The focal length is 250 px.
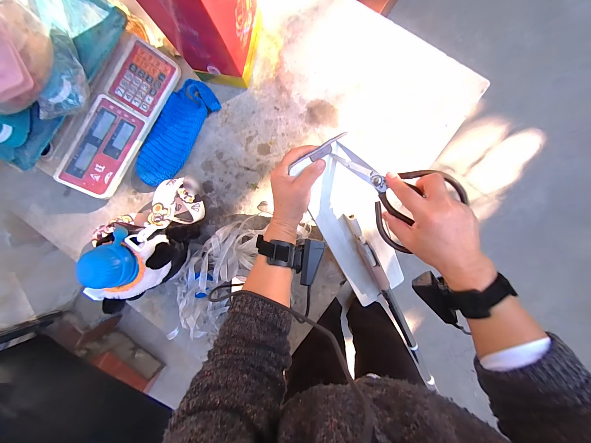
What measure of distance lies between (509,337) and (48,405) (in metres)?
1.196

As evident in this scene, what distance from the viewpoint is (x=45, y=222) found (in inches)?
22.41

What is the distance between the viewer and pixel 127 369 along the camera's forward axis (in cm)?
114.0

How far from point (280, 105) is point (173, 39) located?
0.688 ft

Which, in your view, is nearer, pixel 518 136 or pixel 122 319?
pixel 518 136

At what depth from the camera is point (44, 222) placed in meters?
0.570

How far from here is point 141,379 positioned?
1.162 metres

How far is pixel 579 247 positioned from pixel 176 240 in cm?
154.3

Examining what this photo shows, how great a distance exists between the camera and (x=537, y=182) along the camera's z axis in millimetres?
1075

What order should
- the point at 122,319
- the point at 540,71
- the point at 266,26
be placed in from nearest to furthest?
the point at 266,26 → the point at 540,71 → the point at 122,319

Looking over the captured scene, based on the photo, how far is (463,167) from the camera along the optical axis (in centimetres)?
111.4

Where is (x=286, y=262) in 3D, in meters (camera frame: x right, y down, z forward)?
(-0.013, 0.059, 0.356)

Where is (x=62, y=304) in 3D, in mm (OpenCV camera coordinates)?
(-979, 348, 1051)

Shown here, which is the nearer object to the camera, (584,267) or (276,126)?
(276,126)

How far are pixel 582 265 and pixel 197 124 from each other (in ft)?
5.129

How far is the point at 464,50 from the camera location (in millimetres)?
1110

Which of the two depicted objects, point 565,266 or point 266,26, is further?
point 565,266

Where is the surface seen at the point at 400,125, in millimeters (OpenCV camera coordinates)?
(208, -190, 498)

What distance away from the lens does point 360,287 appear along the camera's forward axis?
507mm

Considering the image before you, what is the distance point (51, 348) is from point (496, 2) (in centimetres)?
218.4

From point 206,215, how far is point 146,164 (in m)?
0.167

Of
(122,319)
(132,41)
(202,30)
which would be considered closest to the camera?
(202,30)

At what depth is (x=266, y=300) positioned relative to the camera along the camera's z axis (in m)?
0.330
